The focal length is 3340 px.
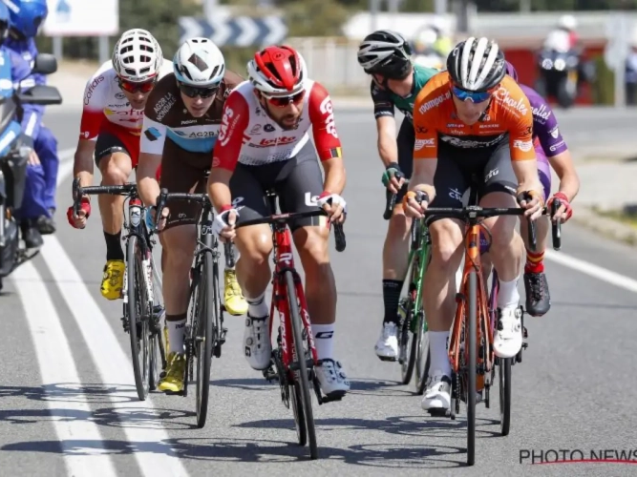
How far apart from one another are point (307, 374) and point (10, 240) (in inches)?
395

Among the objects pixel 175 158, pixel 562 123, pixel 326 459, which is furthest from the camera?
pixel 562 123

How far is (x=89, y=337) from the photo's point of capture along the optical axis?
21.4 m

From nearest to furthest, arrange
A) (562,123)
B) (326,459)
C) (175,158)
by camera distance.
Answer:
(326,459), (175,158), (562,123)

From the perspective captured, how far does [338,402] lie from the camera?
1813cm

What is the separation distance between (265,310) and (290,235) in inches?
19.0

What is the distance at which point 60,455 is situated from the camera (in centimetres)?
1493

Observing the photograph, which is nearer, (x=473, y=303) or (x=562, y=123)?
(x=473, y=303)

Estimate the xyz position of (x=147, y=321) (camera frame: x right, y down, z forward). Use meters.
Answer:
(-0.93, 0.46, 18.18)

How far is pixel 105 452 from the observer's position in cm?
1500

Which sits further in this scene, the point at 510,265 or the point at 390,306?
the point at 390,306

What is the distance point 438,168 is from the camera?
651 inches

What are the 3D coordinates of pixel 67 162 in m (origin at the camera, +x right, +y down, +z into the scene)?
(-3.54, -1.07, 46.96)

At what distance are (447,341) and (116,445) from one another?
5.64ft

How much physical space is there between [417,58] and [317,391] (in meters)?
23.7

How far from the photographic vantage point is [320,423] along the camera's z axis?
55.2 ft

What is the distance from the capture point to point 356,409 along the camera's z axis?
17.7 meters

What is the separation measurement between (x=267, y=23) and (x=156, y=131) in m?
60.5

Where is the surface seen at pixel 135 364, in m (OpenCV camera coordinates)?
(-0.95, 0.66, 17.26)

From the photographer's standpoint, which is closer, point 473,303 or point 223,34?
point 473,303

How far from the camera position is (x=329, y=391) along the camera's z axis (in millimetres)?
15532

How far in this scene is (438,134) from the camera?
644 inches

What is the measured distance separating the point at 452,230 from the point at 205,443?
1535mm
